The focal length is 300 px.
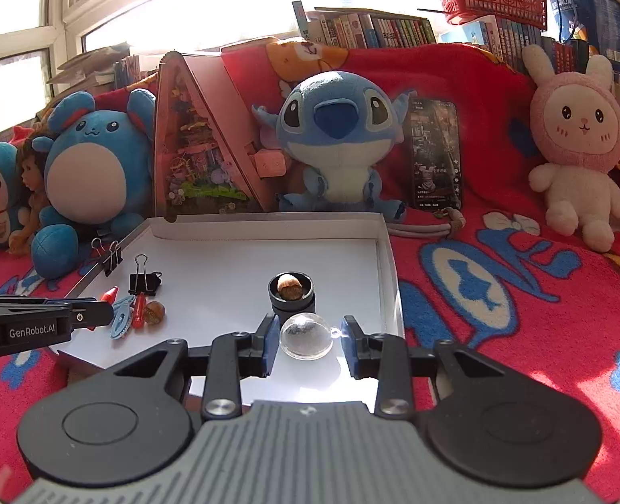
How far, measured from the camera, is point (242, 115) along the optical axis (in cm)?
37.5

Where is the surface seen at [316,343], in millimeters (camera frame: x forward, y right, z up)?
(153, 3, -48)

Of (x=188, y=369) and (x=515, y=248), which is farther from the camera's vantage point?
(x=515, y=248)

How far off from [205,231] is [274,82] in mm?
240

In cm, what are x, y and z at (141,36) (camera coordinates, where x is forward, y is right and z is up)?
(54.0, -44.4, 56.6)

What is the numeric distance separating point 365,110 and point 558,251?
285 mm

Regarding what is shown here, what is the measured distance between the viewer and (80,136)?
1.027ft

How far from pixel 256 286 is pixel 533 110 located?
1.477ft

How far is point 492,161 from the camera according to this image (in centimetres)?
37.4

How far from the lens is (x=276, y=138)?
1.215 feet

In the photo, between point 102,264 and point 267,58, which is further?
point 267,58

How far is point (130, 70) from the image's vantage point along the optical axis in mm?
382

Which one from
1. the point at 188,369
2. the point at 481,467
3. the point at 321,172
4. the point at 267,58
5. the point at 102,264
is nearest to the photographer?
the point at 481,467

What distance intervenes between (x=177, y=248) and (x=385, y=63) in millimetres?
388

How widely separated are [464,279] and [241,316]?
206mm

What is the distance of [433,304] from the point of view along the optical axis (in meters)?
0.237

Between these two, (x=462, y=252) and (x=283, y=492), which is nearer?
(x=283, y=492)

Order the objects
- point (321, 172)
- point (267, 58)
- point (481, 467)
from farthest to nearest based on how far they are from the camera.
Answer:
point (267, 58), point (321, 172), point (481, 467)

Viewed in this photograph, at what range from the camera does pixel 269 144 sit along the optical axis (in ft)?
1.250

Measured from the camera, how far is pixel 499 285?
0.794 ft

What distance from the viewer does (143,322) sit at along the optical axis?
9.25 inches

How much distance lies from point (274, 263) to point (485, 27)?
1.560 ft

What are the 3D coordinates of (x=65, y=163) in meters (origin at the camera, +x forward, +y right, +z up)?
(0.308, -0.351, 0.126)
